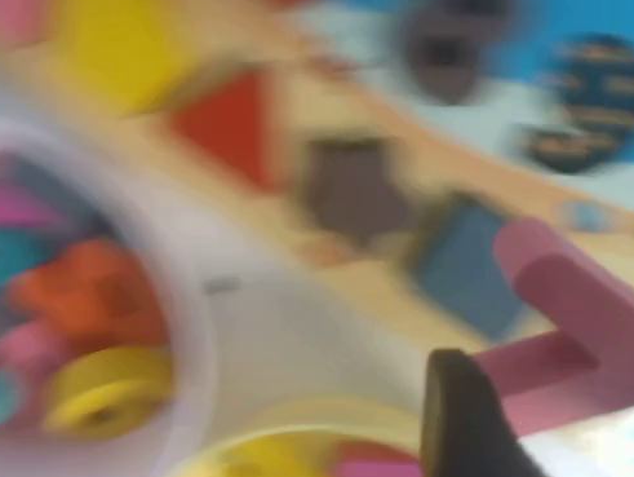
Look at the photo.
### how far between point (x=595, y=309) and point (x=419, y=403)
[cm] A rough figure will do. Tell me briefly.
approx 13 centimetres

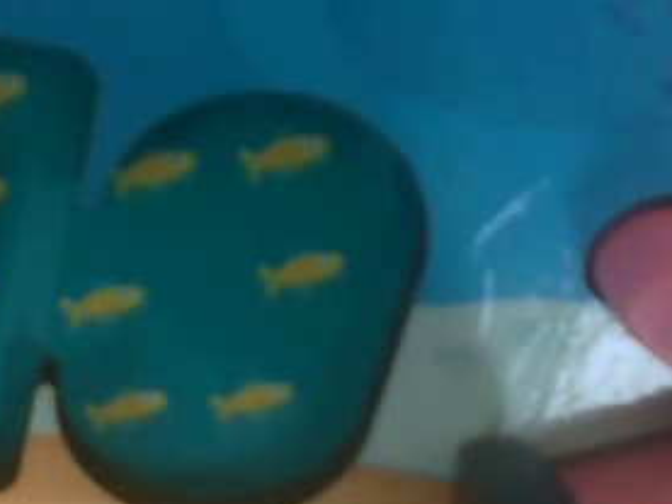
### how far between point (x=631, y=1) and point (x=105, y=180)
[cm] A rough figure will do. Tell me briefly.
approx 4 centimetres

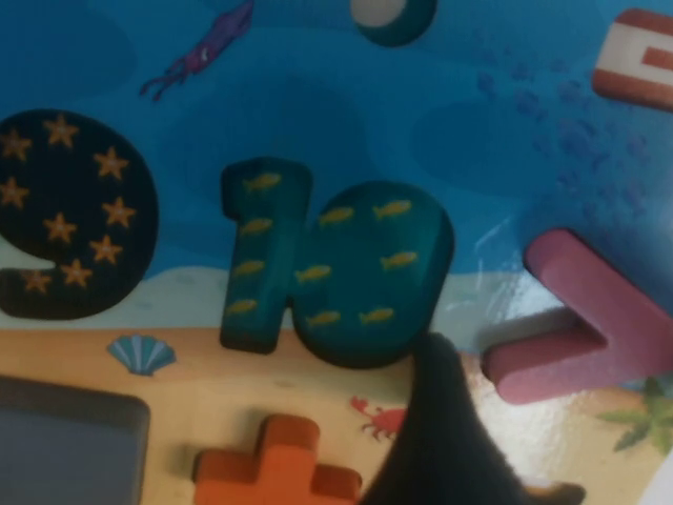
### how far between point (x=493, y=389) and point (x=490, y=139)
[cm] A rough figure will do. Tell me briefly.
approx 5 centimetres

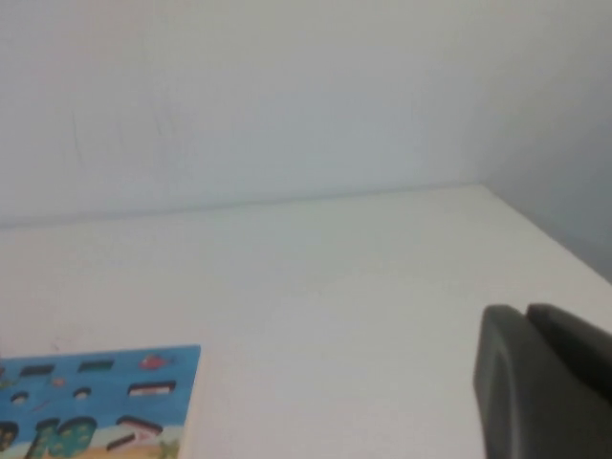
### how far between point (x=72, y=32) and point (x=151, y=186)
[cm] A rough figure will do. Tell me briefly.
approx 20 centimetres

